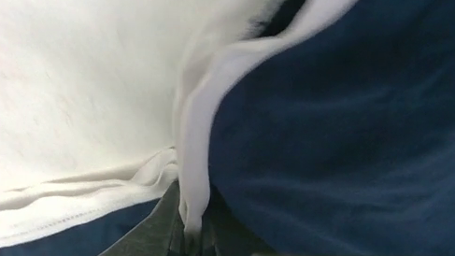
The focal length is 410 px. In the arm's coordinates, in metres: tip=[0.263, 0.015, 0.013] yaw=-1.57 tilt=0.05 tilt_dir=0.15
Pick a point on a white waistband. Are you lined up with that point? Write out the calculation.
White waistband: pixel (204, 132)
Where the gripper would land: (191, 182)
Offset right in the picture ≈ 0.004 m
Offset up in the picture ≈ 0.031 m
Picture right, in the arm's axes = (cos(yaw), sin(yaw)) = (cos(-1.57), sin(-1.57)) = (0.001, -1.000)
Picture up, in the arm's axes = (-sin(yaw), cos(yaw)) = (1.000, 0.001)
Move = offset right · picture right + offset up · picture up = 0.004 · (0.001, -1.000) + 0.031 · (1.000, 0.001) = (0.031, -0.004) m
Goal = tip + move = (0.263, 0.015) + (0.031, -0.004) = (0.294, 0.011) m
Distance to move = √(0.031² + (-0.004)²) = 0.031 m
Lined up (within 0.02 m)? 0.031 ≥ 0.02, so no
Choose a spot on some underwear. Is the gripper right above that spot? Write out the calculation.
Underwear: pixel (414, 104)
Where the gripper would land: (191, 182)
Offset right in the picture ≈ 0.066 m
Offset up in the picture ≈ 0.042 m
Picture right, in the arm's axes = (cos(yaw), sin(yaw)) = (cos(-1.57), sin(-1.57)) = (0.001, -1.000)
Picture up, in the arm's axes = (-sin(yaw), cos(yaw)) = (1.000, 0.001)
Move = offset right · picture right + offset up · picture up = 0.066 · (0.001, -1.000) + 0.042 · (1.000, 0.001) = (0.042, -0.066) m
Goal = tip + move = (0.263, 0.015) + (0.042, -0.066) = (0.305, -0.051) m
Distance to move = √(0.042² + (-0.066)²) = 0.078 m
Lined up (within 0.02 m)? 0.078 ≥ 0.02, so no
